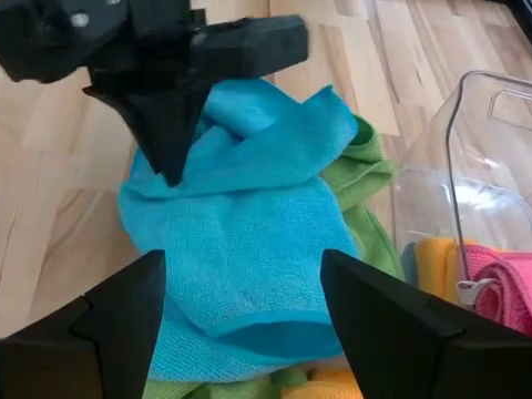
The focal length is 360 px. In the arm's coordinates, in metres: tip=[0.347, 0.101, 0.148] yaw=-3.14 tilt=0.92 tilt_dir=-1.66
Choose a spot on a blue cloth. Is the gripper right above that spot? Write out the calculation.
Blue cloth: pixel (244, 225)
Spot straight below the gripper: (211, 334)
Offset right in the picture ≈ 0.021 m
Offset up in the picture ≈ 0.069 m
Picture right, in the arm's axes = (cos(yaw), sin(yaw)) = (cos(-3.14), sin(-3.14)) = (-1.000, -0.002)
Picture up, in the arm's axes = (-sin(yaw), cos(yaw)) = (0.002, -1.000)
Move = offset right * picture right + offset up * picture up = 0.021 * (-1.000, -0.002) + 0.069 * (0.002, -1.000) = (-0.021, -0.069) m
Target = tip + move = (0.347, 0.101) + (-0.021, -0.069) = (0.326, 0.032) m
Length of the move = sqrt((-0.021)^2 + (-0.069)^2) = 0.072 m
Lined up (within 0.02 m)? 0.072 >= 0.02, so no
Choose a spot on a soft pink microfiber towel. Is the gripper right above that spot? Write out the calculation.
Soft pink microfiber towel: pixel (524, 300)
Spot straight below the gripper: (211, 334)
Offset right in the picture ≈ 0.148 m
Offset up in the picture ≈ 0.009 m
Picture right, in the arm's axes = (cos(yaw), sin(yaw)) = (cos(-3.14), sin(-3.14)) = (-1.000, -0.002)
Picture up, in the arm's axes = (-sin(yaw), cos(yaw)) = (0.002, -1.000)
Move = offset right * picture right + offset up * picture up = 0.148 * (-1.000, -0.002) + 0.009 * (0.002, -1.000) = (-0.148, -0.009) m
Target = tip + move = (0.347, 0.101) + (-0.148, -0.009) = (0.199, 0.092) m
Length of the move = sqrt((-0.148)^2 + (-0.009)^2) = 0.148 m
Lined up (within 0.02 m)? 0.148 >= 0.02, so no
